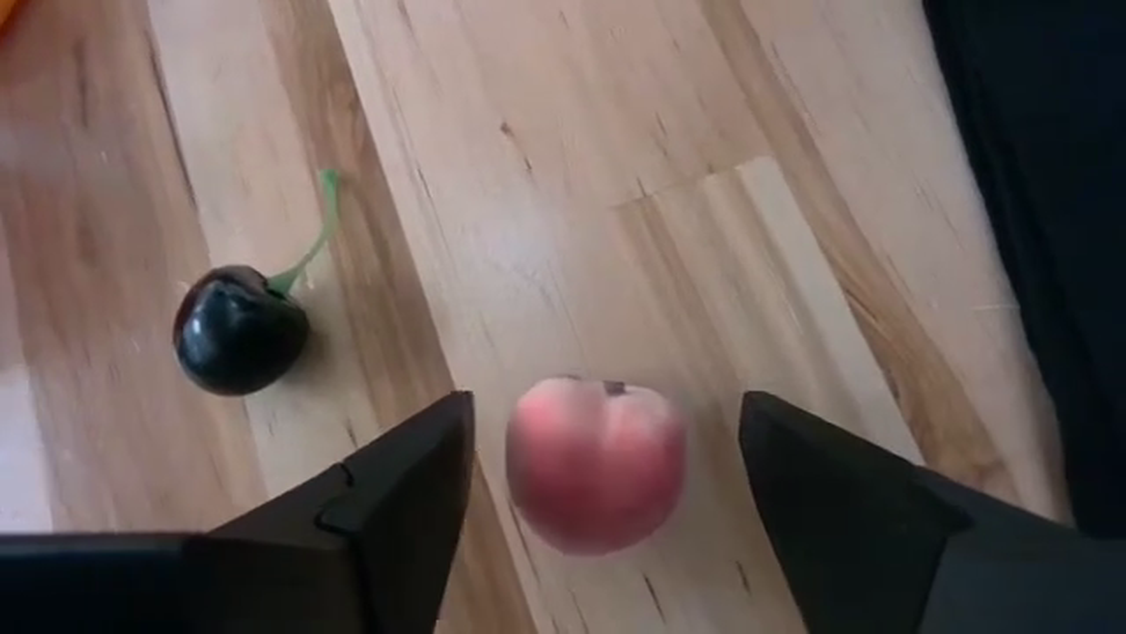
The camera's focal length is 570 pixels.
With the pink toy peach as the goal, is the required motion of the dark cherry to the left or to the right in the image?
right
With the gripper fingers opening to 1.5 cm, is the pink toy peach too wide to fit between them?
yes
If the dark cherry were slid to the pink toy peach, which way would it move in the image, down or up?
down
